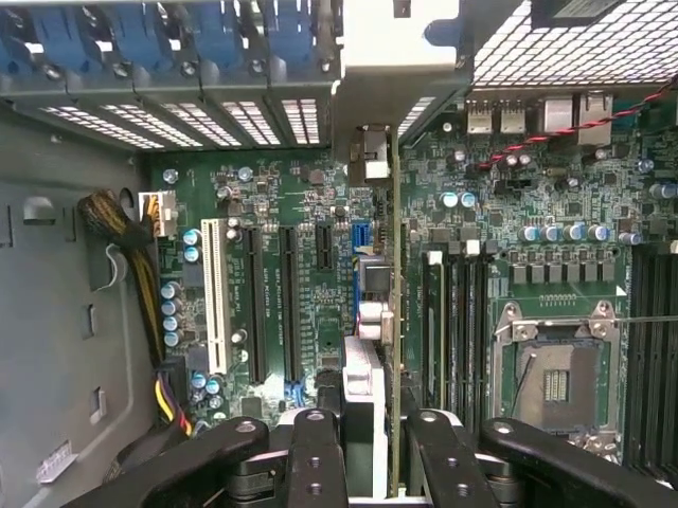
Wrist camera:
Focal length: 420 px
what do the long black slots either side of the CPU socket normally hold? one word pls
Memory
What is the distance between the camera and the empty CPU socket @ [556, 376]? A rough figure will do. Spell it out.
twenty-five centimetres
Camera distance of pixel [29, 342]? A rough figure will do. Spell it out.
fourteen centimetres
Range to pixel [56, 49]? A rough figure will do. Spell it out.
eleven centimetres
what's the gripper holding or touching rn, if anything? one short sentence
It looks to be holding an upright circuit card between its black fingers.
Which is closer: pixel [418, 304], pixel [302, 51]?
pixel [302, 51]
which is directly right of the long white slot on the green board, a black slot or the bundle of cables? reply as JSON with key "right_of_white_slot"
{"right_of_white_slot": "black slot"}
